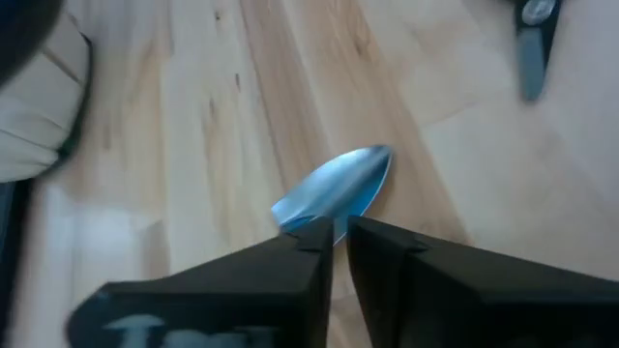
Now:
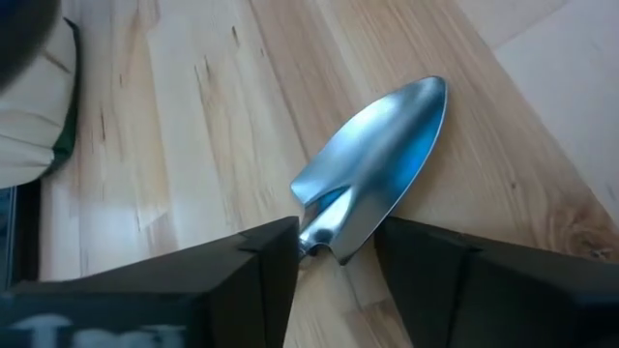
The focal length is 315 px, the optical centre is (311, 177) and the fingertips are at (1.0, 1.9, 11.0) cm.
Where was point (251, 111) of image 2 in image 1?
[244, 145]
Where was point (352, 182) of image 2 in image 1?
[318, 213]
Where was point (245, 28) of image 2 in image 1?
[246, 77]
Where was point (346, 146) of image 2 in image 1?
[316, 186]
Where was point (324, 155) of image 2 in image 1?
[299, 189]
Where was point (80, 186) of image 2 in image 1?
[79, 188]
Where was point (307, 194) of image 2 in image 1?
[282, 218]
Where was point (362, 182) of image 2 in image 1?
[325, 214]
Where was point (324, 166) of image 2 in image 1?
[296, 199]
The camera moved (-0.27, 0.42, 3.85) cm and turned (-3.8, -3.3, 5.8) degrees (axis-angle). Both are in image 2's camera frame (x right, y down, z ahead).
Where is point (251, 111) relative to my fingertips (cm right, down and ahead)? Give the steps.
Match in image 1: (244, 145)
Lens distortion: small
With the camera's turn undone = (244, 145) rotated by (3.8, 3.3, -5.8) degrees = (258, 130)
Shift in y = 130 - 111 = 19 px
Pixels from centre = 130 - 177 = -47 px
Depth = (focal length * move down - pixels from centre * move ahead) / shift = (315 * 0.42 - (-47) * 3.85) / 19 = (132.3 - (-180.95)) / 19 = 313.25 / 19 = 16.5 cm
Right of the camera = (x - centre x) * depth / focal length = (251 - 311) * 16.5 / 315 = -3.1 cm
Down from the camera = (y - centre y) * depth / focal length = (111 - 177) * 16.5 / 315 = -3.5 cm
From the fingertips = (right, down, depth) - fingertips = (-3.1, -3.5, 16.5) - (1.0, 1.9, 11.0) = (-4.1, -5.4, 5.5) cm
Between the fingers? no
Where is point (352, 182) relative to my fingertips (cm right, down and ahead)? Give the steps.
Match in image 1: (318, 213)
Lens distortion: small, but the parallax is too slight for a reliable depth
Depth by eye ~ 10.4 cm
Right of the camera = (x - centre x) * depth / focal length = (352 - 311) * 10.4 / 315 = 1.4 cm
Down from the camera = (y - centre y) * depth / focal length = (182 - 177) * 10.4 / 315 = 0.2 cm
From the fingertips = (right, down, depth) - fingertips = (1.4, 0.2, 10.4) - (1.0, 1.9, 11.0) = (0.4, -1.7, -0.6) cm
Between the fingers? no
